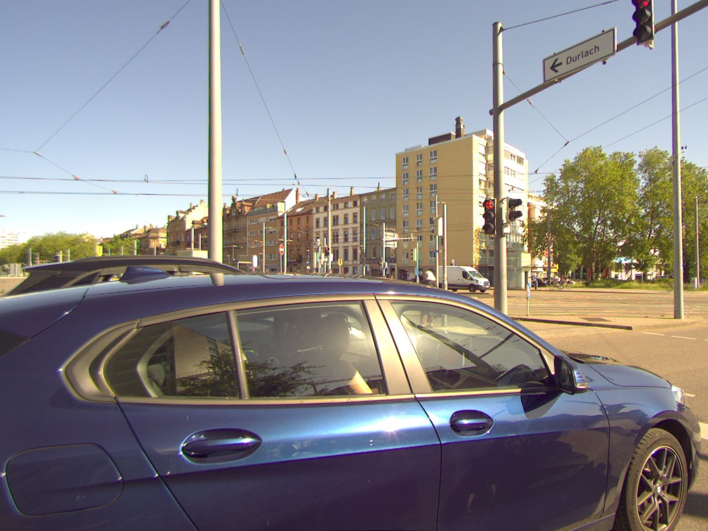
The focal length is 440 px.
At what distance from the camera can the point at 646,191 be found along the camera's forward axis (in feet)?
190

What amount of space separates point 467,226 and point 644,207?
31105mm

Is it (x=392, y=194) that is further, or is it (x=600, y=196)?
(x=392, y=194)

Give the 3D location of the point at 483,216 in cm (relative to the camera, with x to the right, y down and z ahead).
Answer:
(308, -111, 1017)

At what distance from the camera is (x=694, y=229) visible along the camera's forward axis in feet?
185

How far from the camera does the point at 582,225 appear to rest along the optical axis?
60.1 m

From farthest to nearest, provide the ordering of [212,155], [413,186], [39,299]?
1. [413,186]
2. [212,155]
3. [39,299]

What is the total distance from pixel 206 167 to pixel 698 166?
85.9 metres

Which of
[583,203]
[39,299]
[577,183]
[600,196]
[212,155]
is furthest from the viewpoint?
[577,183]

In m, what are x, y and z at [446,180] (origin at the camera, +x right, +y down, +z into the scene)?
(15.08, -13.24, 70.25)

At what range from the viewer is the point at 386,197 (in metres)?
79.5

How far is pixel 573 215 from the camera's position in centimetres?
6251

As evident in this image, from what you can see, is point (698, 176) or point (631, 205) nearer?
point (631, 205)

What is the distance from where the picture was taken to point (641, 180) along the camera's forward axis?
62.7m

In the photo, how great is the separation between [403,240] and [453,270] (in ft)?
115

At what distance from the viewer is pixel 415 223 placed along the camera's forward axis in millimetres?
74744

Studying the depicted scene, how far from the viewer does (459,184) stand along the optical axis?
68333 mm

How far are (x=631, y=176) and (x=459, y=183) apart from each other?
26.4m

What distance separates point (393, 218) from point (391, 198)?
3483 mm

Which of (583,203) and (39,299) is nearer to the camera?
(39,299)

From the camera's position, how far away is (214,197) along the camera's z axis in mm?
8717

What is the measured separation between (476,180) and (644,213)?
27867 mm

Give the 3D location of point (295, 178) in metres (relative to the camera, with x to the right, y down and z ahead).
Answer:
(-2.56, -3.74, 19.71)
